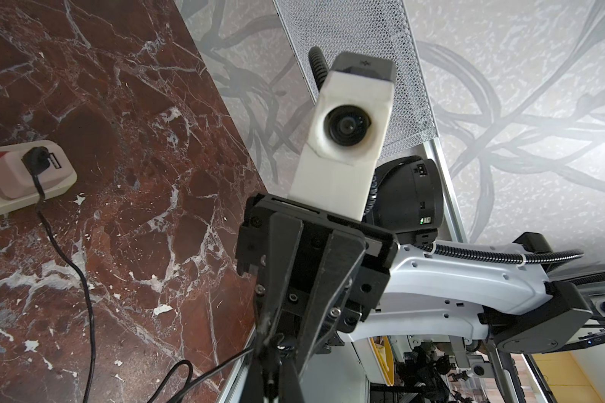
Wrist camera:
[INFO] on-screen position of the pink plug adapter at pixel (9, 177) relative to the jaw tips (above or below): above
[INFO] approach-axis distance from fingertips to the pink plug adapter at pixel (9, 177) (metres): 0.127
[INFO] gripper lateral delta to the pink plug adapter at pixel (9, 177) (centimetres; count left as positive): 19.4
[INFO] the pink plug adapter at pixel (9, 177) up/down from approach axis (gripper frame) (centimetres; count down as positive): -3.3
